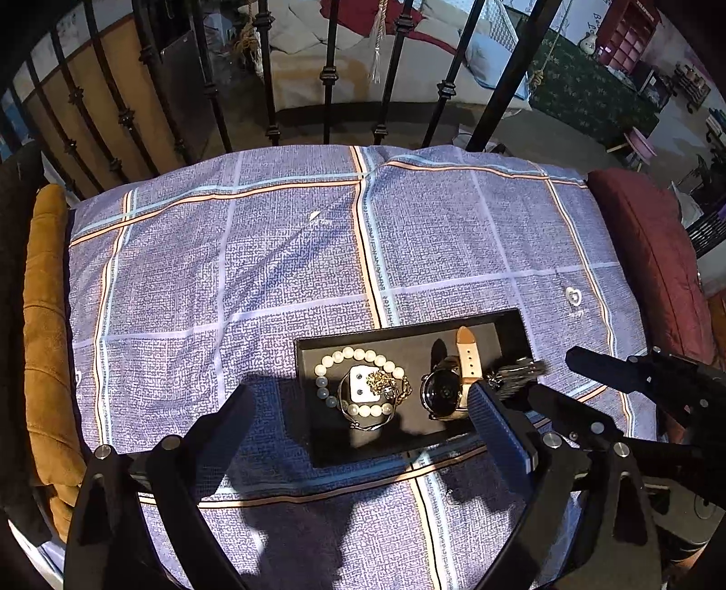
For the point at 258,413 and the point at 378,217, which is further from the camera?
the point at 378,217

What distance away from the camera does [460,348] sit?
7.83 inches

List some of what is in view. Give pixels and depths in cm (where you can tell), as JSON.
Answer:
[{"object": "wristwatch", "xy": [447, 393], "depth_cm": 22.8}, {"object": "tan strap", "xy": [468, 354], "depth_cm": 19.6}, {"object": "white bead bracelet", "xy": [365, 410]}, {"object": "blue plaid cloth", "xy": [254, 272], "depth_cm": 24.2}, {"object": "black iron railing", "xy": [327, 77], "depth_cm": 37.4}, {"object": "gold chain", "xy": [386, 386]}]

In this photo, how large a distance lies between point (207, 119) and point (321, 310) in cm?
127.6

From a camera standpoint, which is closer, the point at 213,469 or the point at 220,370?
the point at 213,469

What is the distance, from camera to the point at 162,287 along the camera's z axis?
23.3cm

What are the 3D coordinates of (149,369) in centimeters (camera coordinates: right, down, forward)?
(-20.2, 6.1, 20.4)

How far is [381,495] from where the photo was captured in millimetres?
198

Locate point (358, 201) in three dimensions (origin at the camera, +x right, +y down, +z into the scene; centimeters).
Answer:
(-0.4, -11.2, 28.5)

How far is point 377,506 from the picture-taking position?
0.194 metres

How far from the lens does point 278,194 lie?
0.931 feet

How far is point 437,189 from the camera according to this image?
311 millimetres

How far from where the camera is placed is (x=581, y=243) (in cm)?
31.3

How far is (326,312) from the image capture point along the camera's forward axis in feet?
0.819

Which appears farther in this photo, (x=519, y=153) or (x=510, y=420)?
(x=519, y=153)

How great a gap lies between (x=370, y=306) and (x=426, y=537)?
22.8 centimetres

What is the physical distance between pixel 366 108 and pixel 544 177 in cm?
99.7

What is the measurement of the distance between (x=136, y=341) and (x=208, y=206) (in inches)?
6.56
